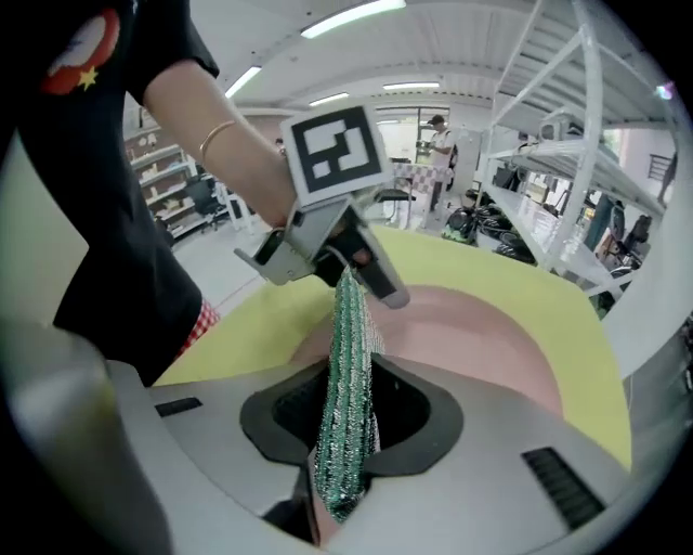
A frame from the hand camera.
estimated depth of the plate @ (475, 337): 15 cm.
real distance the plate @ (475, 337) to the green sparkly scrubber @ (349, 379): 16 cm.
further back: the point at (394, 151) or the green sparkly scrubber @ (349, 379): The point at (394, 151).
